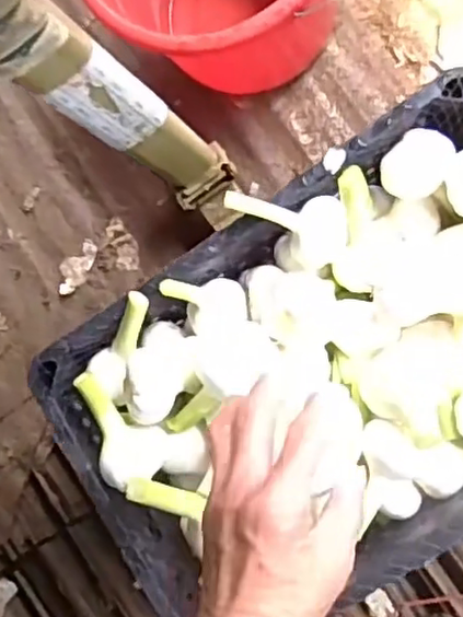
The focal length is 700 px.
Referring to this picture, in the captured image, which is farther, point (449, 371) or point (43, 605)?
point (43, 605)

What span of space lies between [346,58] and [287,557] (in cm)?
72.9

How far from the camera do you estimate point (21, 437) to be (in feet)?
3.17

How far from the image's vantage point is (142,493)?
0.54 metres

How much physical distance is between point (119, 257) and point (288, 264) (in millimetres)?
403

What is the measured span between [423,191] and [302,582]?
0.35 meters

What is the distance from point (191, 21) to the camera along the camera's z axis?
939 mm

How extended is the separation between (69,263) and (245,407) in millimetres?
651

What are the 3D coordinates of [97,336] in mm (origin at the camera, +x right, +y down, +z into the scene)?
(-112, 23, 600)

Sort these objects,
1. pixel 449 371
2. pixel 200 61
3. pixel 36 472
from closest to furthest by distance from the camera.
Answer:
pixel 449 371
pixel 200 61
pixel 36 472

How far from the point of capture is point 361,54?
0.89 metres

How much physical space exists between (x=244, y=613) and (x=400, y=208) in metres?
0.36

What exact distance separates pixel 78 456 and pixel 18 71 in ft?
0.99

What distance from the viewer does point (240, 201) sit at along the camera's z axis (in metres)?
0.54

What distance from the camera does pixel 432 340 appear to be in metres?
0.56

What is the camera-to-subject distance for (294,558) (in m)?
0.32

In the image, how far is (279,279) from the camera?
58.7cm

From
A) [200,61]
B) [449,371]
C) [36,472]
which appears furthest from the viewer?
[36,472]

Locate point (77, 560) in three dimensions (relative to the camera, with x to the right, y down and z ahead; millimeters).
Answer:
(-205, 338, 966)

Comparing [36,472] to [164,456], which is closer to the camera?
[164,456]

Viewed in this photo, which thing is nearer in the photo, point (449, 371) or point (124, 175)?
point (449, 371)

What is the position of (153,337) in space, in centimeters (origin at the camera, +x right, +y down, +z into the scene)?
(-6.9, 2.6, 63.5)

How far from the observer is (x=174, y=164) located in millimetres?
727
